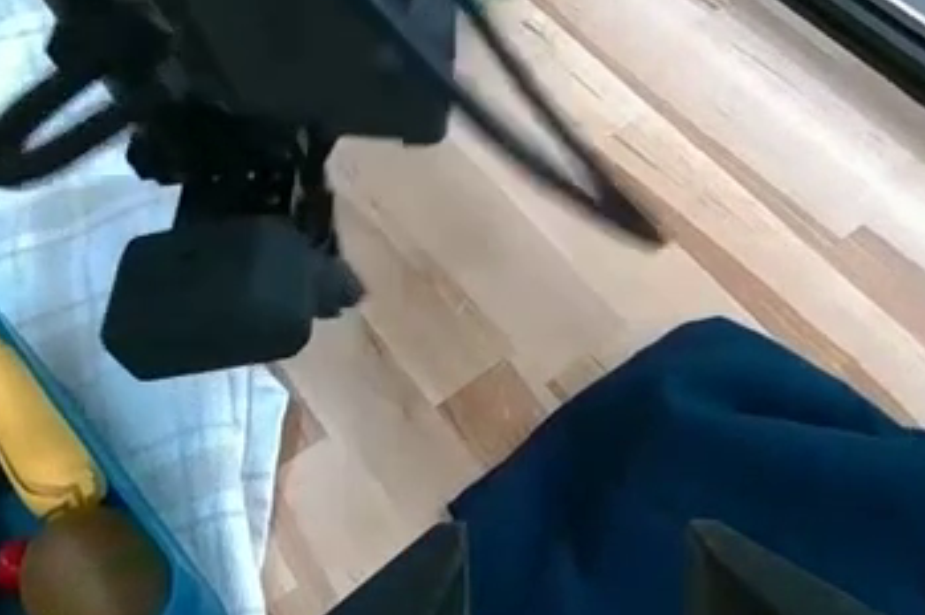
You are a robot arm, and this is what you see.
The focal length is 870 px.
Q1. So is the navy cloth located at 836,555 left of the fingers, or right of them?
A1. right

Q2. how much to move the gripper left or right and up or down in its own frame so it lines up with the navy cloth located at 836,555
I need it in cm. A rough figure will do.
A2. 11 right, then 10 down

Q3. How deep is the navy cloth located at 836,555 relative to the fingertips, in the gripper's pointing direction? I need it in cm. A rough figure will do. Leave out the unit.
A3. 18

